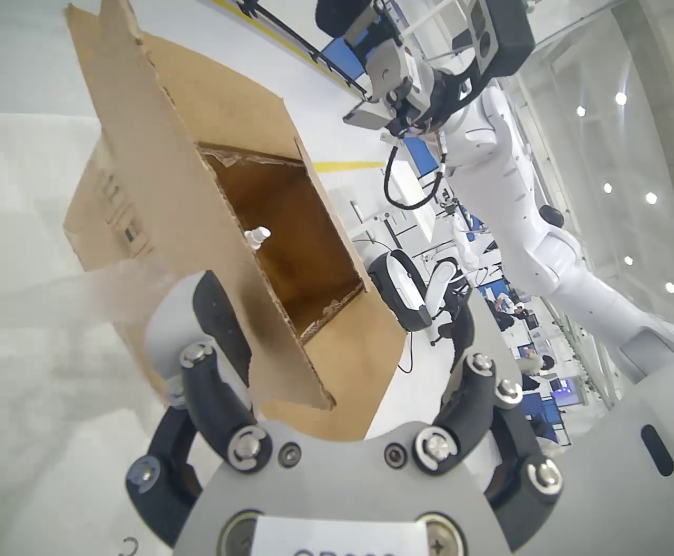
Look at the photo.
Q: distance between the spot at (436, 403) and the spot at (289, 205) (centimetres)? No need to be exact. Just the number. 281
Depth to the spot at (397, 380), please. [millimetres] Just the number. 2106
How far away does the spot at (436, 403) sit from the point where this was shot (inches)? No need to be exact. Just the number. 103
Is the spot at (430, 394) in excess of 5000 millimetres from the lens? No
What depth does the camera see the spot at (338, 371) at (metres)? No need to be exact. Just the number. 0.29
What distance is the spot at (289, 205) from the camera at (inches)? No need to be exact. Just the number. 18
